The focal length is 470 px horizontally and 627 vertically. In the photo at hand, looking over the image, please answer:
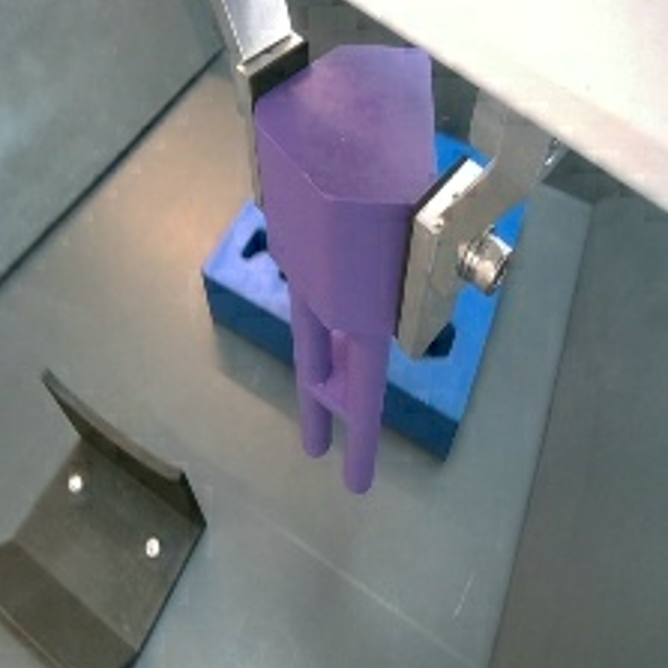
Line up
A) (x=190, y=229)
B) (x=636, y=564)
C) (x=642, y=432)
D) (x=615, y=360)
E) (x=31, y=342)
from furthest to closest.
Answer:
(x=190, y=229) → (x=31, y=342) → (x=615, y=360) → (x=642, y=432) → (x=636, y=564)

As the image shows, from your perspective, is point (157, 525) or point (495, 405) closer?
point (157, 525)

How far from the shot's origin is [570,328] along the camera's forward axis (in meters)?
0.424

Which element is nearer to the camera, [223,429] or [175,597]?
[175,597]

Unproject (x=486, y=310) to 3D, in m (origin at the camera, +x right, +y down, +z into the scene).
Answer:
(0.122, -0.014, 0.377)

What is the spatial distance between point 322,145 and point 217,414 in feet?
0.963

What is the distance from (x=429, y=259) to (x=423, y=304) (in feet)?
0.047

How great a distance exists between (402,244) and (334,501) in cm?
26.2

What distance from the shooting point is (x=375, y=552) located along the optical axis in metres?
0.338

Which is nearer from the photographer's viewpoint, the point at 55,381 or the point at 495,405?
the point at 55,381

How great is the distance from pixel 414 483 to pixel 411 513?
0.72 inches

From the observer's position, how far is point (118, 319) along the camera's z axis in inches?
16.82

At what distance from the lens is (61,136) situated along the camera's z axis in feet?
1.600

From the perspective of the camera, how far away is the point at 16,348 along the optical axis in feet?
1.345

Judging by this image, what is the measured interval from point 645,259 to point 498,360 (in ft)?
0.451

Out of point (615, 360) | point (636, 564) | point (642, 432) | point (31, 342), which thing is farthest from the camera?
point (31, 342)

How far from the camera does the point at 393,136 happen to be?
125 millimetres

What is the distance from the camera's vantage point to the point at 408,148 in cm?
12.2

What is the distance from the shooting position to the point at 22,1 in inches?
18.81

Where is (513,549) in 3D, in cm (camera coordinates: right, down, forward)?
(13.1, 11.8, 34.1)

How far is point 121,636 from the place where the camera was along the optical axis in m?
0.303

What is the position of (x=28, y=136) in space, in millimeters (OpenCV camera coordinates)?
(-312, -152, 469)

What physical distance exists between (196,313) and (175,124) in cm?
22.5
